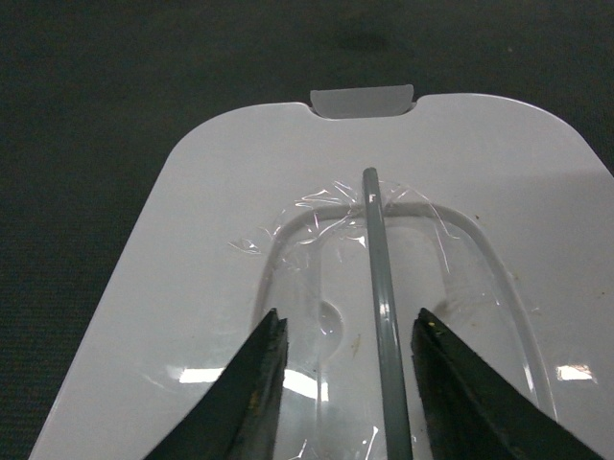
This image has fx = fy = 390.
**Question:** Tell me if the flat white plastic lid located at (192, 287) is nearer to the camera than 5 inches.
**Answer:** Nope

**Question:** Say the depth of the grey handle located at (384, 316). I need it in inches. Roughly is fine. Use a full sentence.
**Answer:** The grey handle located at (384, 316) lies at roughly 5 inches from the camera.

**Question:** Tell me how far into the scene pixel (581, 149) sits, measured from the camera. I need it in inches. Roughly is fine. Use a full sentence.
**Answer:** The depth of pixel (581, 149) is 8 inches.

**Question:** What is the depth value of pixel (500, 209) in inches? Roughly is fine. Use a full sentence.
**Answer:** The depth of pixel (500, 209) is 7 inches.

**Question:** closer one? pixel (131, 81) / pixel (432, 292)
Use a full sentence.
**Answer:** Weighing pixel (131, 81) against pixel (432, 292) for camera distance, the nearer is pixel (432, 292).

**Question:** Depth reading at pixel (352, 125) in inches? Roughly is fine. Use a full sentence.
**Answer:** From the viewpoint of this photo, pixel (352, 125) is 9 inches away.

